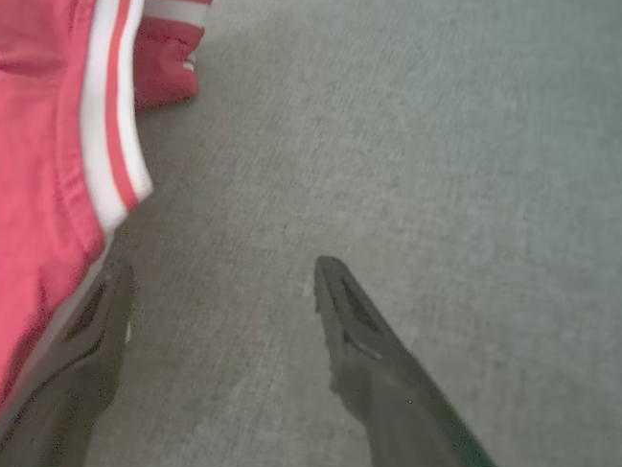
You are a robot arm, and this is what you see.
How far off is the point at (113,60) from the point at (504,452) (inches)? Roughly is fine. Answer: I'd say 6 in.
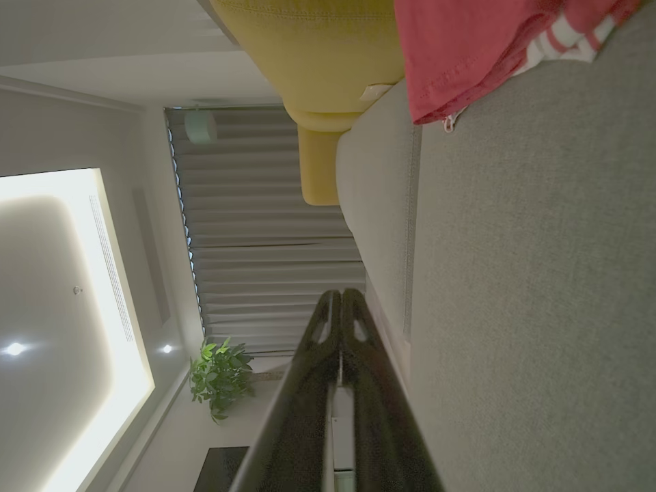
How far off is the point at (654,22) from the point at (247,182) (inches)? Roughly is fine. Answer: I'd say 152 in.
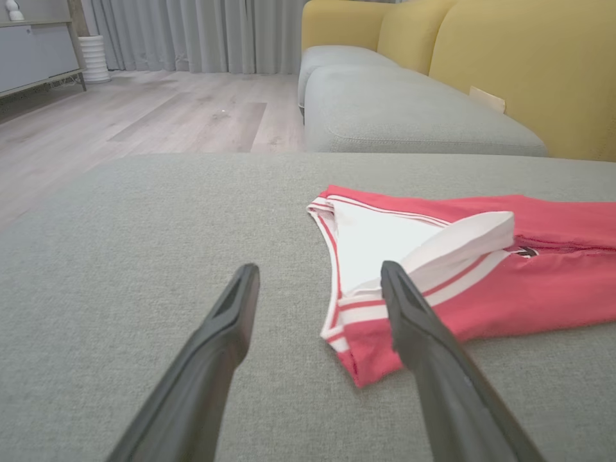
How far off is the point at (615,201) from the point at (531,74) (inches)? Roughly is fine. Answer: I'd say 26 in.
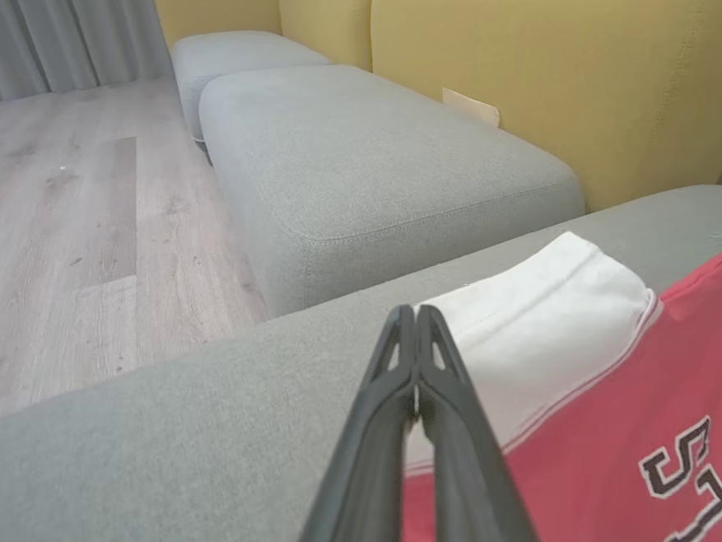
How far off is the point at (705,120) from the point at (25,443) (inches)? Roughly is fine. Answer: I'd say 37 in.
